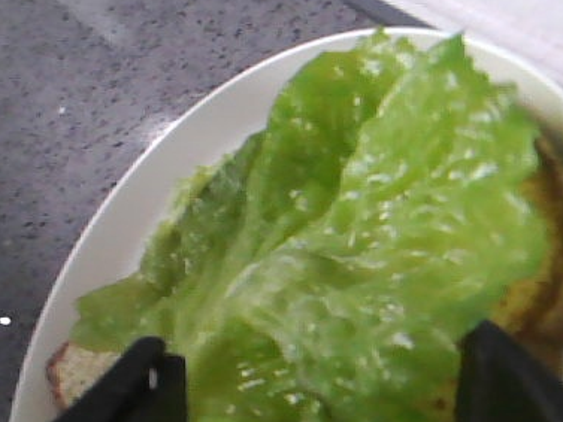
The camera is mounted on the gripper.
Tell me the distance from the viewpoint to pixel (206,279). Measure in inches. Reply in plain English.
Pixel (206,279) sits 7 inches from the camera.
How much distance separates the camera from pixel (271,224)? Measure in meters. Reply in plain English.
From the lens, pixel (271,224) is about 0.18 meters away.
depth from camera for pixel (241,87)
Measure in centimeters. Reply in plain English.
Pixel (241,87) is at a depth of 23 centimeters.
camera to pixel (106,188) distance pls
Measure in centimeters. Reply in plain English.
In this image, the depth of pixel (106,188) is roughly 29 centimeters.
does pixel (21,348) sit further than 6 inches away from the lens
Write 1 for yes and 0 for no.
1
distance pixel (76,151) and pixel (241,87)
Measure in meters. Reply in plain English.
The distance of pixel (76,151) from pixel (241,87) is about 0.11 meters.
